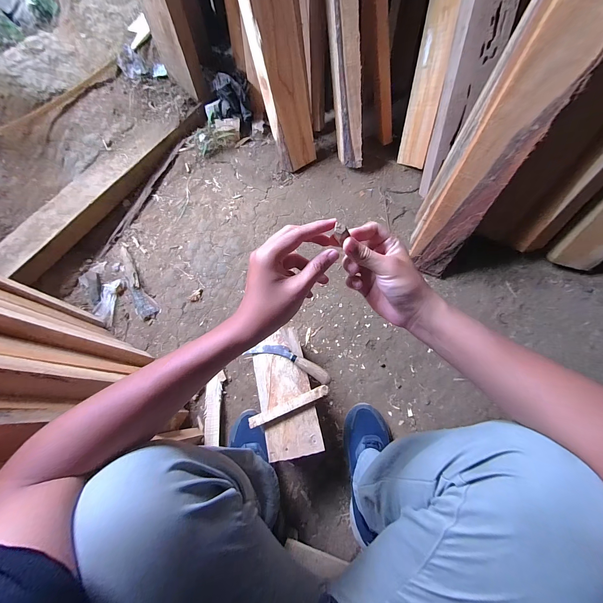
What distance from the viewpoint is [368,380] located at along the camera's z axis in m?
0.719

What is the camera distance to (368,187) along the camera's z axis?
0.968 m

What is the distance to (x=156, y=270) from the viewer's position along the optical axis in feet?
2.738

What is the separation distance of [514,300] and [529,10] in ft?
2.244

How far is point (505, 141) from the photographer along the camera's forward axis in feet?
1.930

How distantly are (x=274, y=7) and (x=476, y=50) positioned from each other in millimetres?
534

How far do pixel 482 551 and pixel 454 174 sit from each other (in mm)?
726

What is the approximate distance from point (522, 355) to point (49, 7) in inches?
77.46

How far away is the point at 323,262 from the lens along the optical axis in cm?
29.4

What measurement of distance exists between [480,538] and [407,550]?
4.48 inches

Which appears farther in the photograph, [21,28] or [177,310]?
[21,28]

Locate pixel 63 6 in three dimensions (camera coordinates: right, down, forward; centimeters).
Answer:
(-96.1, -119.4, 107.5)

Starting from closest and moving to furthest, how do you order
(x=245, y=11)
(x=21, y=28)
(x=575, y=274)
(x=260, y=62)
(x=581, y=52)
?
(x=581, y=52)
(x=245, y=11)
(x=260, y=62)
(x=575, y=274)
(x=21, y=28)

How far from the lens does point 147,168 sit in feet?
3.052

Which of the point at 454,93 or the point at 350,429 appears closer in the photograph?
the point at 350,429

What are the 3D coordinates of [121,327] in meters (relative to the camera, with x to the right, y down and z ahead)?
(-0.530, 0.076, 0.784)

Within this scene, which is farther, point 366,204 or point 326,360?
point 366,204

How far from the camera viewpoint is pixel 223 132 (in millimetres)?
1009

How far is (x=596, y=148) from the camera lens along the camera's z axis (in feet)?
2.109

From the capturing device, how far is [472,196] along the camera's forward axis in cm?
66.7

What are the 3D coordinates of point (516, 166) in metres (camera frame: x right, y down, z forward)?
(0.487, -0.306, 0.603)

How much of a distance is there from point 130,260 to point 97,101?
587mm

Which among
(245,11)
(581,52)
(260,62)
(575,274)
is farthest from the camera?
(575,274)
